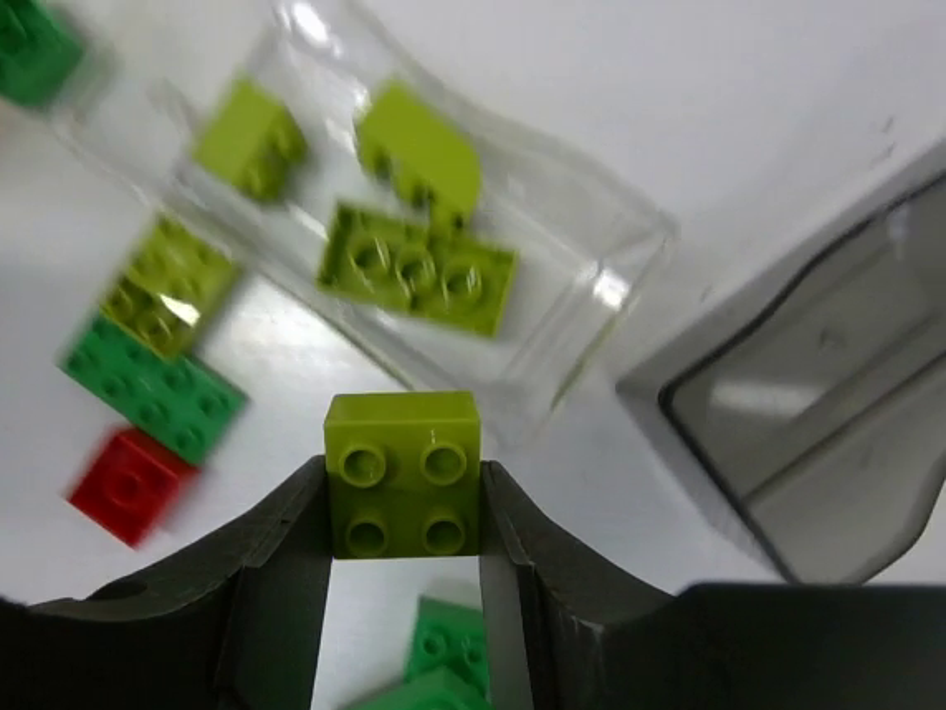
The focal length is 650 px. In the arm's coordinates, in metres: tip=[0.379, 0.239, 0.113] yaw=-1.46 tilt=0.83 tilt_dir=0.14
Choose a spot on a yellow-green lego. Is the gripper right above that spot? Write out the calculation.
Yellow-green lego: pixel (401, 450)
Spot straight below the gripper: (405, 475)
Error right in the picture ≈ 0.001 m
Error up in the picture ≈ 0.008 m
Picture right, in the arm's axes = (cos(yaw), sin(yaw)) = (cos(-1.46), sin(-1.46)) = (0.111, -0.994)
Picture up, in the arm's axes = (-sin(yaw), cos(yaw)) = (0.994, 0.111)
Move = error right · picture right + error up · picture up = 0.001 · (0.111, -0.994) + 0.008 · (0.994, 0.111) = (0.008, 0.000) m
Target = tip + move = (0.379, 0.239) + (0.008, 0.000) = (0.387, 0.239) m
Length of the move = √(0.008² + 0.000²) = 0.008 m
Lined up (within 0.02 m)? 0.008 < 0.02, so yes
